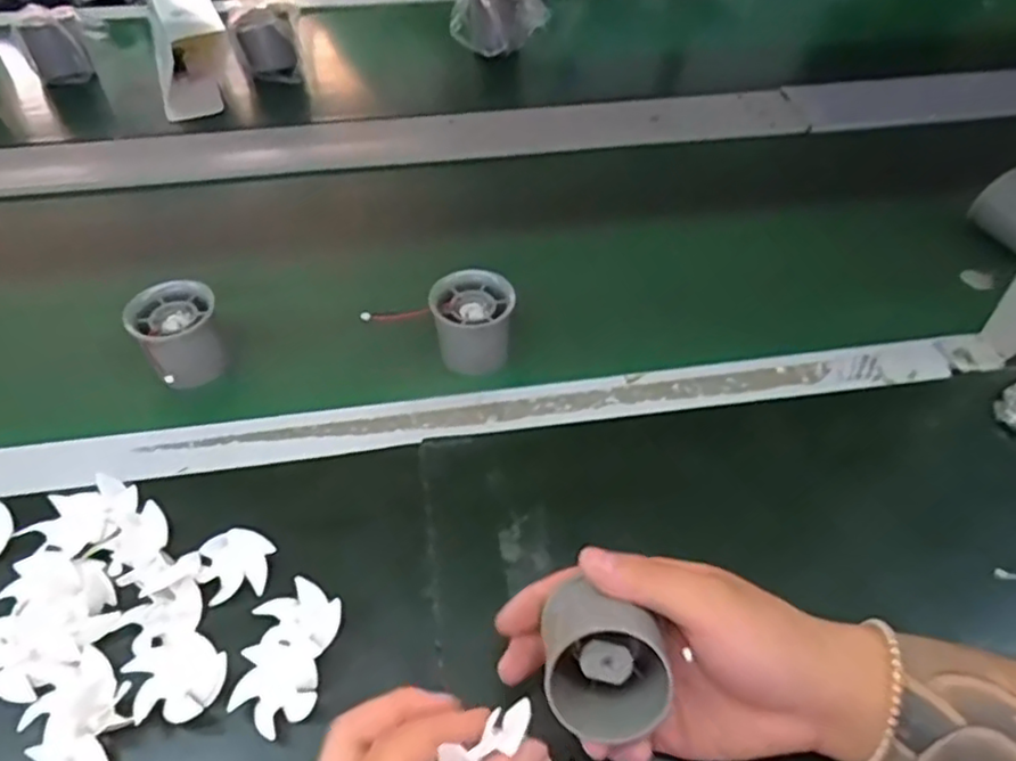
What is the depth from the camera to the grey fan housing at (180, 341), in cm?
49.6
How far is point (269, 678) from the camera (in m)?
0.35
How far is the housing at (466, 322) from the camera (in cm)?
50.6
